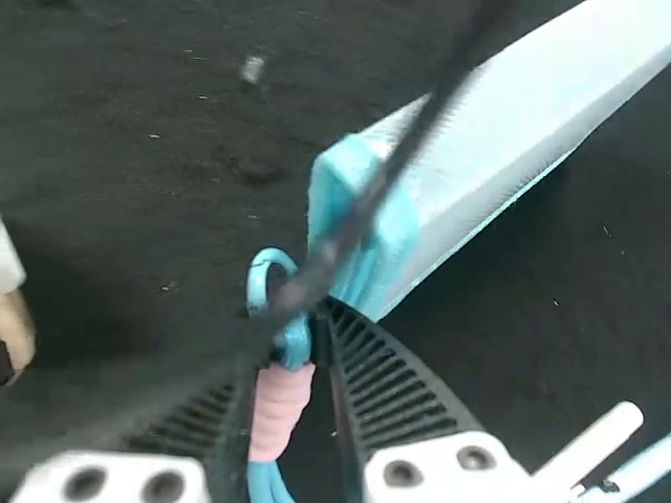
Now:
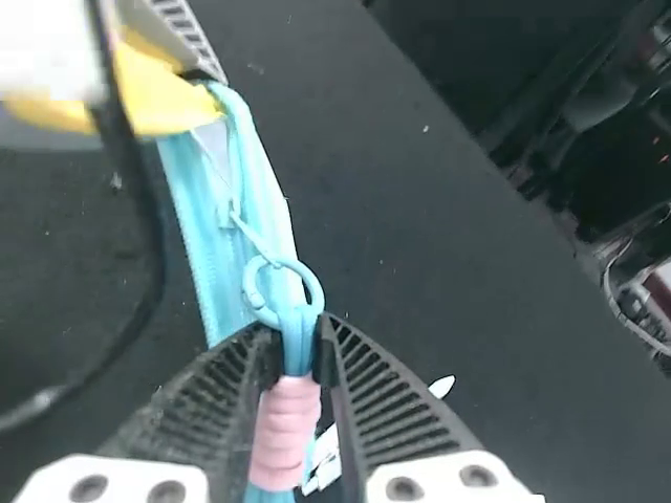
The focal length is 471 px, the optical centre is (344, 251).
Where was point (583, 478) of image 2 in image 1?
out of view
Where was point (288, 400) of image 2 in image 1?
moved
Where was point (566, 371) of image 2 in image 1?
out of view
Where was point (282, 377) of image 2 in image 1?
moved
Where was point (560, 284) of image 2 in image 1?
out of view
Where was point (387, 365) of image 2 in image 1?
on the gripper
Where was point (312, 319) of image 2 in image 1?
moved
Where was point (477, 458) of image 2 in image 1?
on the gripper
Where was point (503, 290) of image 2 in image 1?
out of view
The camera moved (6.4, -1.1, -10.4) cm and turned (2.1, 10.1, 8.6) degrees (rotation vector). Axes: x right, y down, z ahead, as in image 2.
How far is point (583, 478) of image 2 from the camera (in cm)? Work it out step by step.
Match in image 1: out of view, so can't triangulate
Depth by eye ≈ 37.0 cm
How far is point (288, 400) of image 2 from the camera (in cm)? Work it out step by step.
Match in image 1: it moved, so can't triangulate
Depth by eye ≈ 13.2 cm
